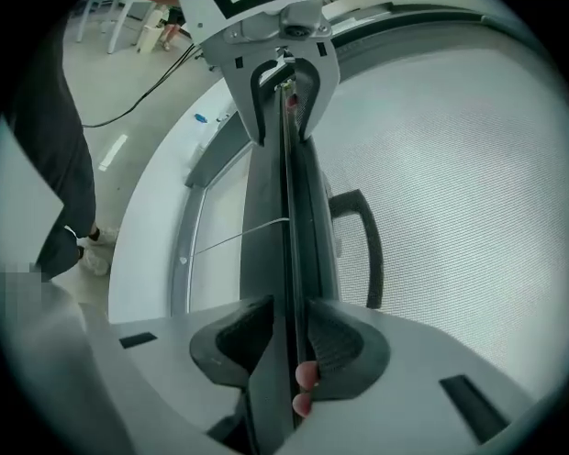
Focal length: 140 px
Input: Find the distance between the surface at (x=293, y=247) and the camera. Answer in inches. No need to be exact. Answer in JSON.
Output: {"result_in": 5}
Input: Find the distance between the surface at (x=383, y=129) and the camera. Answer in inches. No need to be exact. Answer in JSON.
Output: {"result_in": 7}
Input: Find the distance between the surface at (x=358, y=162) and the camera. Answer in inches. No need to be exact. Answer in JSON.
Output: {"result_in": 7}
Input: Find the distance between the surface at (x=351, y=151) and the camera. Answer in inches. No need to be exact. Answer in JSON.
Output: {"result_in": 8}
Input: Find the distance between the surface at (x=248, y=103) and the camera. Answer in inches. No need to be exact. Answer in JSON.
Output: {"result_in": 4}
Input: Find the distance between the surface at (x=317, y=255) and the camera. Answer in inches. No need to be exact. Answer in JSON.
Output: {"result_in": 5}
